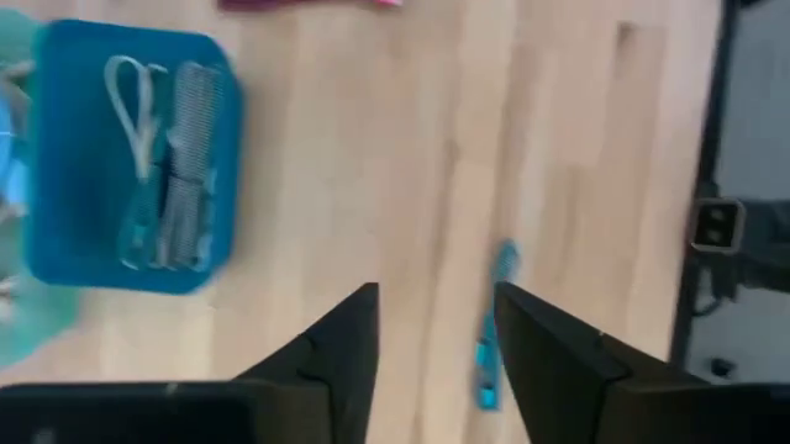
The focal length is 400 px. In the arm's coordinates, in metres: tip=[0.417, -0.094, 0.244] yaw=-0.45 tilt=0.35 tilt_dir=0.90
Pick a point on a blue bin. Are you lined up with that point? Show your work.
Blue bin: at (83, 180)
Going straight down, the gripper lands at: (388, 245)
Gap right in the image: about -0.247 m
Gap up in the image: about 0.055 m
Image right, in the arm's axes = (cos(yaw), sin(yaw)) = (cos(-0.45), sin(-0.45)) = (0.900, -0.435)
Image up, in the arm's axes = (-sin(yaw), cos(yaw)) = (0.435, 0.900)
Move = gap right * image right + gap up * image up = -0.247 * (0.900, -0.435) + 0.055 * (0.435, 0.900) = (-0.198, 0.157) m
New position = tip + move = (0.417, -0.094) + (-0.198, 0.157) = (0.219, 0.063) m
Length of the move = sqrt((-0.198)^2 + 0.157^2) = 0.253 m
Lined up (within 0.02 m)? 0.253 >= 0.02, so no
